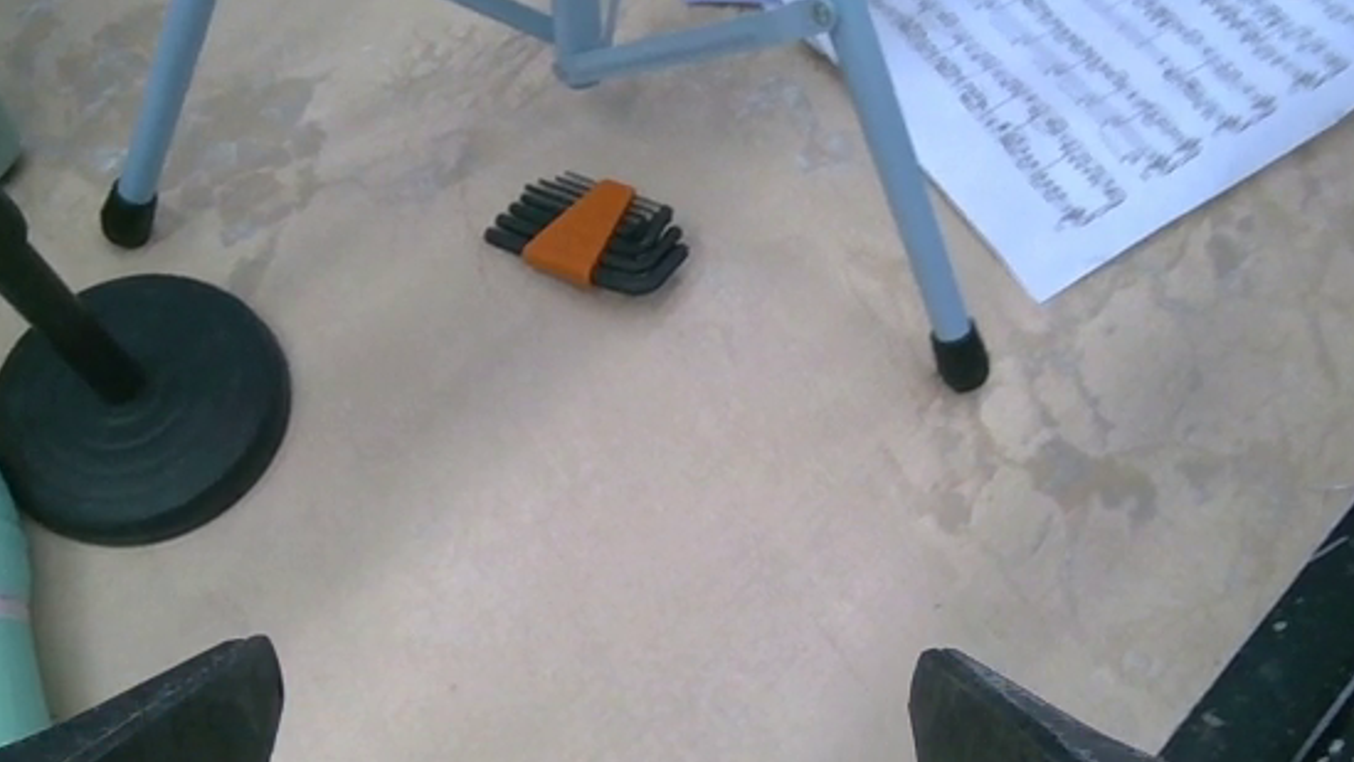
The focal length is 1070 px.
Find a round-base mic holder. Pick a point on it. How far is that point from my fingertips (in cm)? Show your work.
Where the fingertips would meet: at (592, 667), depth ≈ 14.8 cm
Round-base mic holder: at (127, 472), depth ≈ 37.8 cm
Ahead = object depth - fingertip depth = 37.8 - 14.8 = 23.0 cm
Right of the fingertips ≈ -17.7 cm
Down from the fingertips ≈ -3.1 cm
Distance = sqrt(ahead^2 + right^2 + down^2) = sqrt(23.0^2 + (-17.7)^2 + (-3.1)^2) = 29.2 cm
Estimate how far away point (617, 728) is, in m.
0.36
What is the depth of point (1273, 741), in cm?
36.0
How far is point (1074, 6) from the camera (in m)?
0.48
